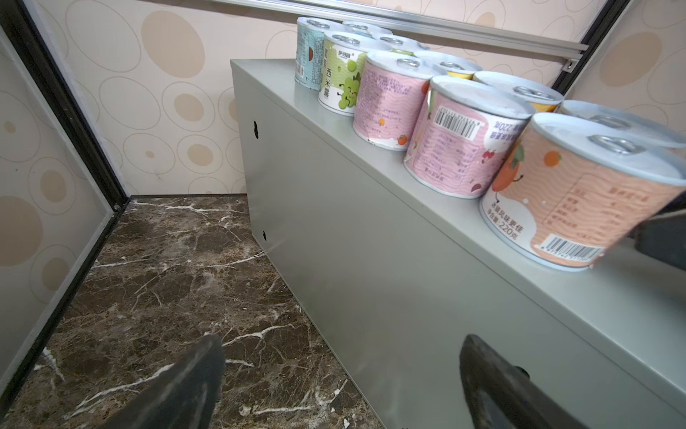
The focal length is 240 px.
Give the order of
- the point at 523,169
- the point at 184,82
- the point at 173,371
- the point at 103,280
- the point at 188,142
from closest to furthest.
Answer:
1. the point at 173,371
2. the point at 523,169
3. the point at 103,280
4. the point at 184,82
5. the point at 188,142

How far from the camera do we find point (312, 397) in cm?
37.4

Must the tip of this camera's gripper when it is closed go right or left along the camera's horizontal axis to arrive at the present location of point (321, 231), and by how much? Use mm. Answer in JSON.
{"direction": "left", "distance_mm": 22}

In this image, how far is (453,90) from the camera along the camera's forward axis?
0.529 feet

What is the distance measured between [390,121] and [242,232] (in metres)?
0.483

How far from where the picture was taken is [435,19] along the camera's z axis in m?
0.521

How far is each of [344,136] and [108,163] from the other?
25.77 inches

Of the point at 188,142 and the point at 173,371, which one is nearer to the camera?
the point at 173,371

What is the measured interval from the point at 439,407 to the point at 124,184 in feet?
2.627

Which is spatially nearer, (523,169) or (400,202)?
(523,169)

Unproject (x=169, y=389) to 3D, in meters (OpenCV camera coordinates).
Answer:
(-0.048, 0.046, 0.068)

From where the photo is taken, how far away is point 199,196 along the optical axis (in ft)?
2.191

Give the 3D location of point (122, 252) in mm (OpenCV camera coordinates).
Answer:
(-454, 72, 500)

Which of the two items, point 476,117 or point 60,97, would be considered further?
point 60,97

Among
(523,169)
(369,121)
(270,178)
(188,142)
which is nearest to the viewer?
(523,169)

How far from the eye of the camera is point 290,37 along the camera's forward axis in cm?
50.6

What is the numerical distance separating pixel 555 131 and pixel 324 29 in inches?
10.39

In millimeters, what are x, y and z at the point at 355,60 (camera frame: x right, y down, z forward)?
(16, -142, 236)

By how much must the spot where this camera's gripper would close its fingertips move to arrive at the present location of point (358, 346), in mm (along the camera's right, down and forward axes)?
(27, 119, 238)

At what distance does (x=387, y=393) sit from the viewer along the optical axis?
0.313m

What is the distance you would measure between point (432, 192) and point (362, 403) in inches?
13.86

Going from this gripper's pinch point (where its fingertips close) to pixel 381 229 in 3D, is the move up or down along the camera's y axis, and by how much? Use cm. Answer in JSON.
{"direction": "up", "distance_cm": 3.9}

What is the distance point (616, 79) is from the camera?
0.605 meters

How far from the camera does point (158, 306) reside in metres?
0.435

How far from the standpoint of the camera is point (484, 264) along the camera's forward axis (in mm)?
152

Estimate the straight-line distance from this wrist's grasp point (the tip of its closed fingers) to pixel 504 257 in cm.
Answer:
11.5

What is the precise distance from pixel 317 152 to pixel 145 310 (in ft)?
1.405
